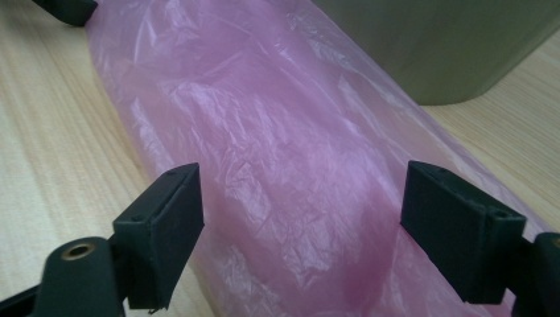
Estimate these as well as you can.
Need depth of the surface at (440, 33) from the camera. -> 13.2 centimeters
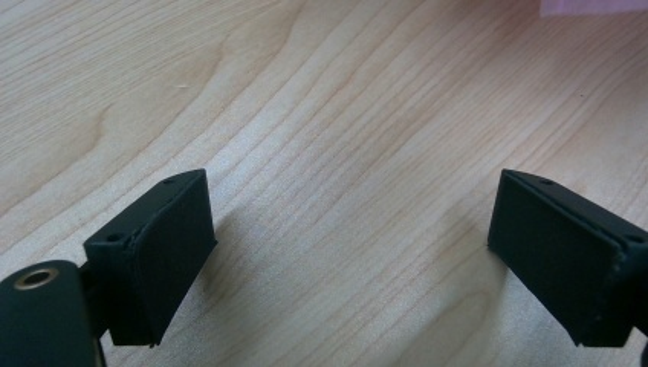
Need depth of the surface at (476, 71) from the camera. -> 12.9 centimeters
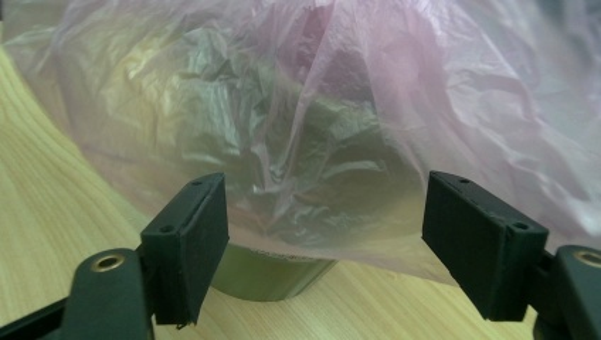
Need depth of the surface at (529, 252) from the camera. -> 6.8 centimeters
